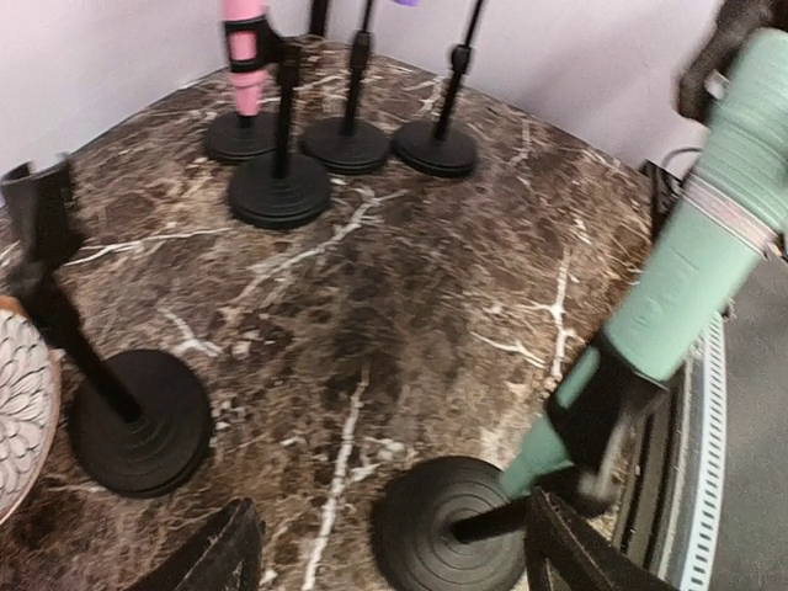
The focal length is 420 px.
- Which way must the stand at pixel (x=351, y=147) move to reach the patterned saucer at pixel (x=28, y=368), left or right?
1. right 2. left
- 2.
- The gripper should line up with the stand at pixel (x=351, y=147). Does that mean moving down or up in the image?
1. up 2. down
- 1.
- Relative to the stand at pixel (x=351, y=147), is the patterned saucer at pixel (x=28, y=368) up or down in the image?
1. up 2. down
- 2.
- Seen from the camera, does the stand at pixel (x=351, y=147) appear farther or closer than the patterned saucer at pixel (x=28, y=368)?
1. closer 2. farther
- 2.
